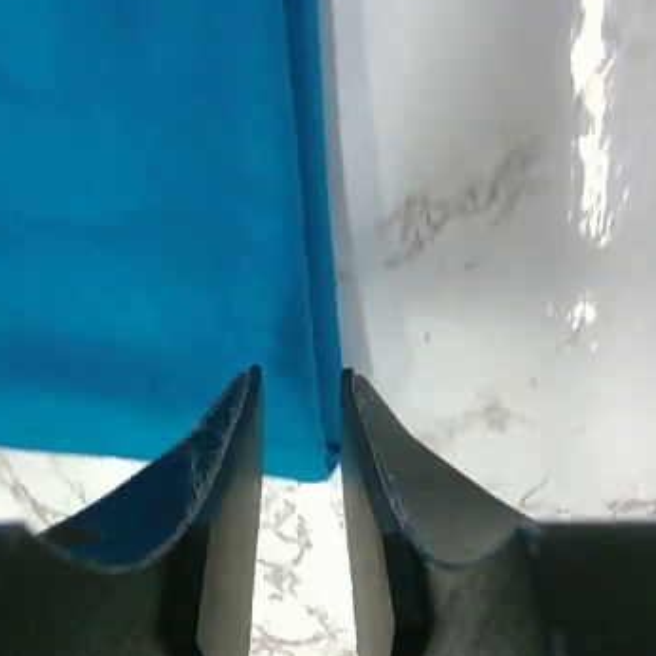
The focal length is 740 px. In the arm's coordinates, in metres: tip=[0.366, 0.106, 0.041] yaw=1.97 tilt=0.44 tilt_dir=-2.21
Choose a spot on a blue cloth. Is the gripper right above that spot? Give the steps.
Blue cloth: pixel (16, 143)
Where the gripper would land: (326, 326)
Offset right in the image ≈ -0.070 m
Offset up in the image ≈ 0.040 m
Image right, in the arm's axes = (cos(yaw), sin(yaw)) = (cos(1.97), sin(1.97)) = (-0.389, 0.921)
Image up, in the arm's axes = (-sin(yaw), cos(yaw)) = (-0.921, -0.389)
Move = offset right * image right + offset up * image up = -0.070 * (-0.389, 0.921) + 0.040 * (-0.921, -0.389) = (-0.010, -0.080) m
Target = tip + move = (0.366, 0.106) + (-0.010, -0.080) = (0.356, 0.026) m
Length of the move = sqrt((-0.010)^2 + (-0.080)^2) = 0.081 m
Lined up (within 0.02 m)? 0.081 >= 0.02, so no
